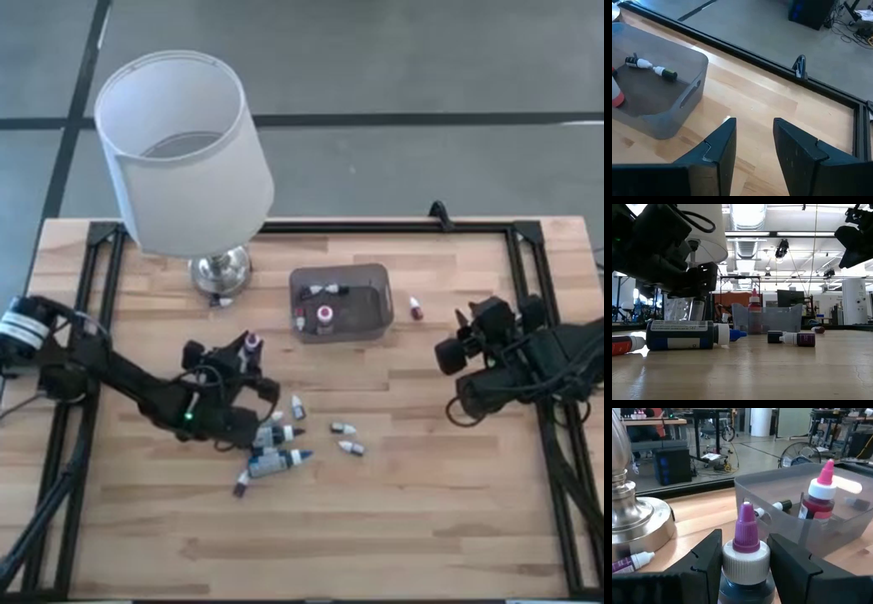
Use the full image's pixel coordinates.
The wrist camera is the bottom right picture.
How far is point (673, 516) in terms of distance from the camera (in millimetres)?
276

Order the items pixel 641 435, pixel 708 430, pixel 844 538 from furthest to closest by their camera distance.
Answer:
1. pixel 708 430
2. pixel 641 435
3. pixel 844 538

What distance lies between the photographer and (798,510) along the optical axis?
1.141 feet

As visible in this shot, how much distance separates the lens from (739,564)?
0.085 meters

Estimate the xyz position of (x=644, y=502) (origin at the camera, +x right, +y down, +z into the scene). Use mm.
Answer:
(-151, -5, 263)

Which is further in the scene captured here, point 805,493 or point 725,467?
point 725,467

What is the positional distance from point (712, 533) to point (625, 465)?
0.181m

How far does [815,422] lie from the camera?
12.689 ft

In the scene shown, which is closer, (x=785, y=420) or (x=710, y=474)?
(x=710, y=474)

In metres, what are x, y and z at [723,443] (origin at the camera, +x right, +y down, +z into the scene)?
(-0.448, -1.476, 4.130)

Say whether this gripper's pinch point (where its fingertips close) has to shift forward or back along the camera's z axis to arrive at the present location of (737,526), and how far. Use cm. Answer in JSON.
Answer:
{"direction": "back", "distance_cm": 2.1}

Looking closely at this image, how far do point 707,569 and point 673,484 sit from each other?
2765mm

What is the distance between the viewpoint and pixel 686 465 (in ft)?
8.534

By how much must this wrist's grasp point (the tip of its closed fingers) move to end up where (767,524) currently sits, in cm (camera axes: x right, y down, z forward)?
(2.7, 0.3, 10.9)

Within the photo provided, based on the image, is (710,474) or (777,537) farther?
(710,474)

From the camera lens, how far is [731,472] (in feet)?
10.198

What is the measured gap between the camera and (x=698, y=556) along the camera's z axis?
0.228ft

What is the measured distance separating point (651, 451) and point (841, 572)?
3088 millimetres

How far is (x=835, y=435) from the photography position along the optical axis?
3.882 meters

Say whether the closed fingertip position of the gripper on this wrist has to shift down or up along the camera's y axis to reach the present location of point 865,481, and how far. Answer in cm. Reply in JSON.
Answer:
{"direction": "up", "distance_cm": 5.9}

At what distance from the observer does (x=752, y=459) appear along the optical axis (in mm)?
3793

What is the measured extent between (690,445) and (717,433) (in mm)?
604

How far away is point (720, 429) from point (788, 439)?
8.350 feet

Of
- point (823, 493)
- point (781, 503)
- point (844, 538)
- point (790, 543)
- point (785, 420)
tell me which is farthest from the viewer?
point (785, 420)

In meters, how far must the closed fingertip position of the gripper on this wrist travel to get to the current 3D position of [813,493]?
0.123

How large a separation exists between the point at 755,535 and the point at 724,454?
392.7cm

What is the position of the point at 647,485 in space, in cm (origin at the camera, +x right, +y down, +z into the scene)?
(-137.0, -29.4, 245.1)
